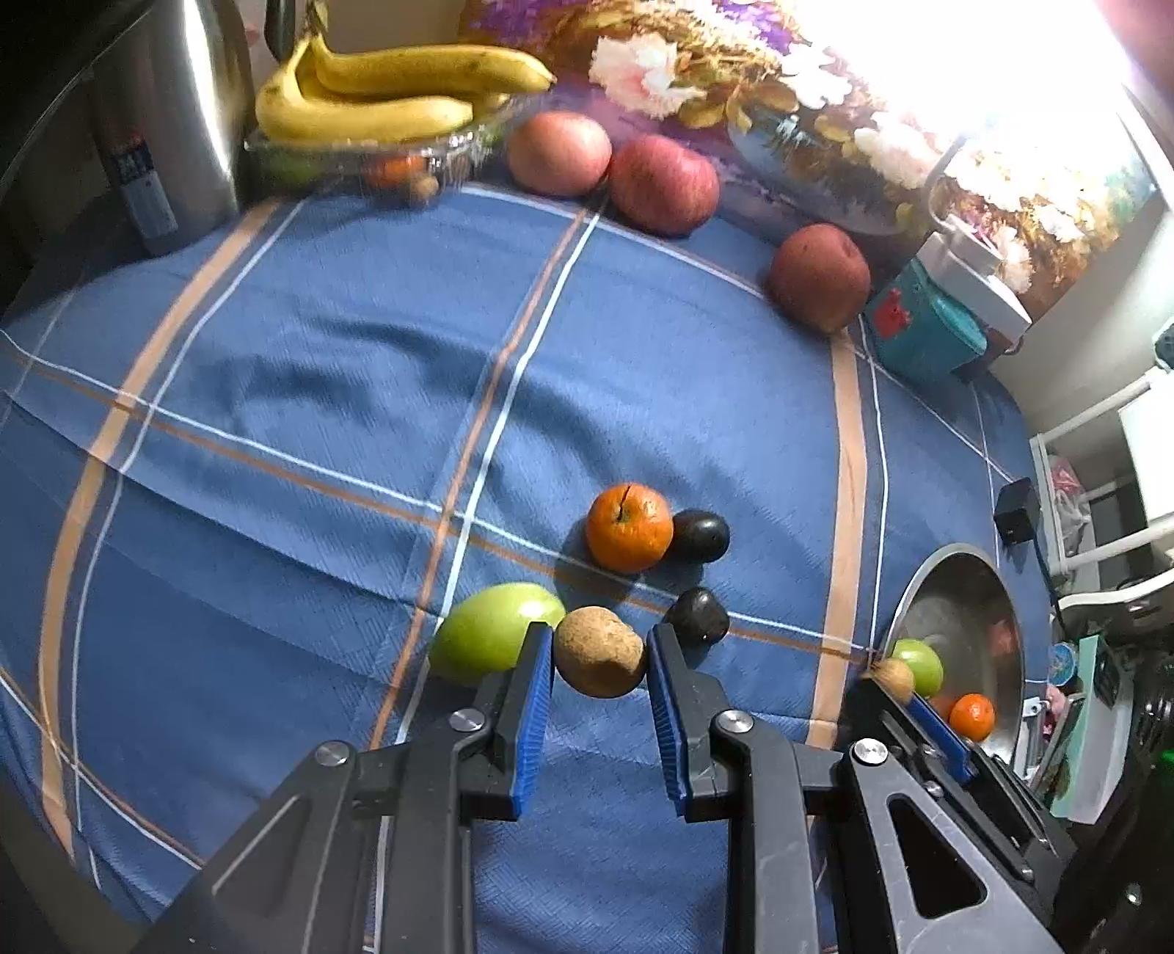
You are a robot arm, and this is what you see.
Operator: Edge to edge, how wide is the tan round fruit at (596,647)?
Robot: 2.7 cm
